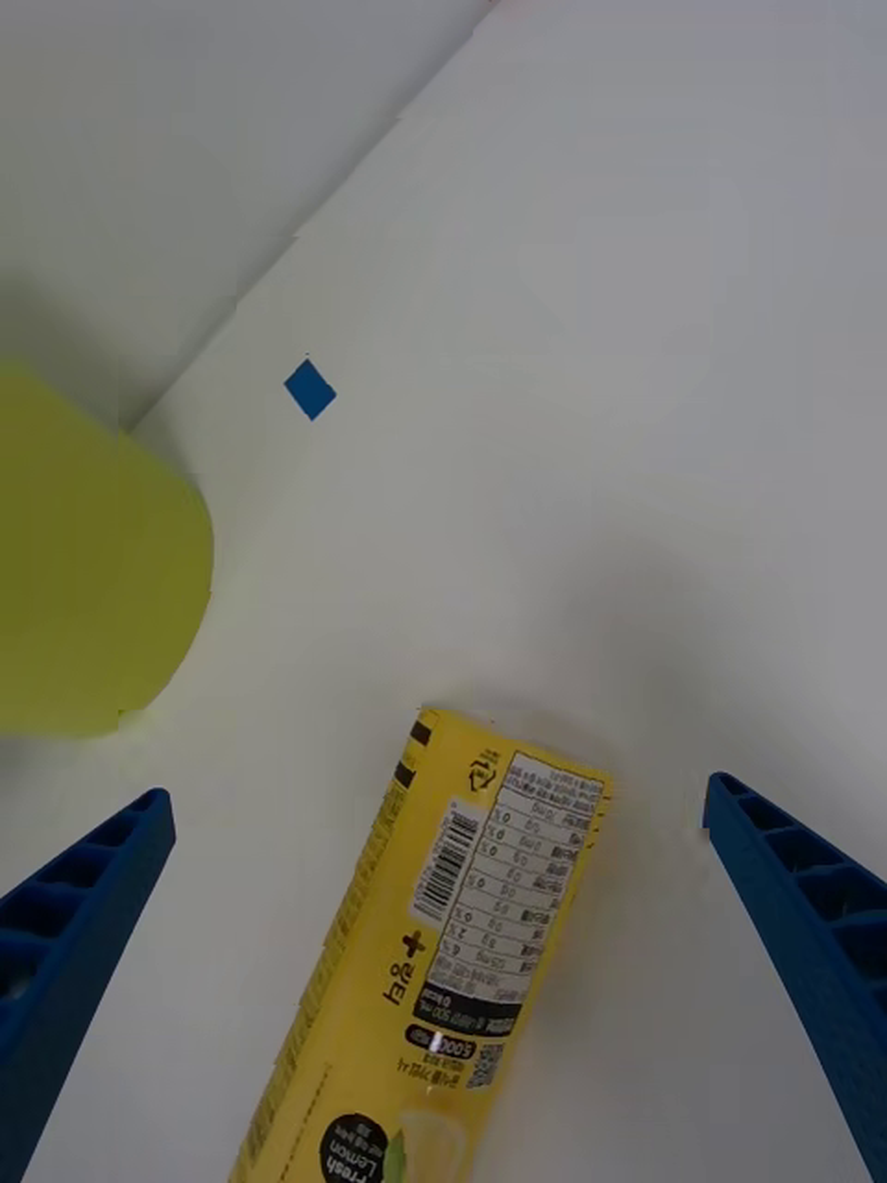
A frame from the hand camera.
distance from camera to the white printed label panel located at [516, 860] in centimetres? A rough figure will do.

19 cm

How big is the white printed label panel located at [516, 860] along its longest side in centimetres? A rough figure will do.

7 cm

